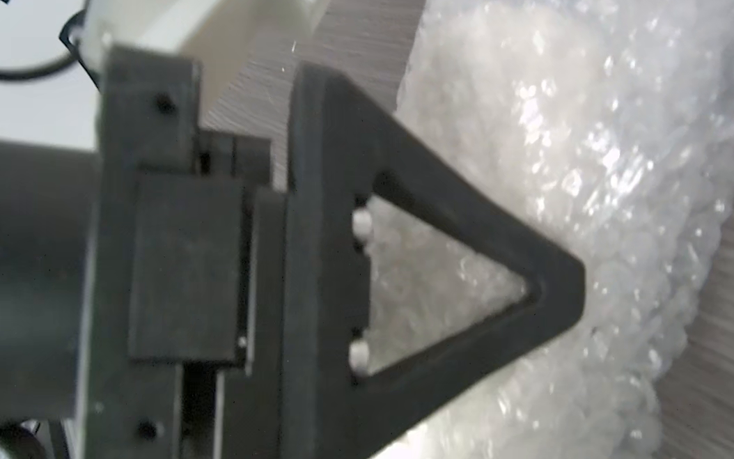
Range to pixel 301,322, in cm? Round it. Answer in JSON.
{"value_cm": 8}

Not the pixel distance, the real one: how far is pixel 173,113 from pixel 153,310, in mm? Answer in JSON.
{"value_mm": 30}

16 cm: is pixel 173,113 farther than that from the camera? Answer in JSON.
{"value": false}

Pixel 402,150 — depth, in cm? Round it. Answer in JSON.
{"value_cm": 9}

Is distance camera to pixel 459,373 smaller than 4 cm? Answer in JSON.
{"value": false}

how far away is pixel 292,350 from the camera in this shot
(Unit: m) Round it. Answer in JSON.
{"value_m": 0.08}

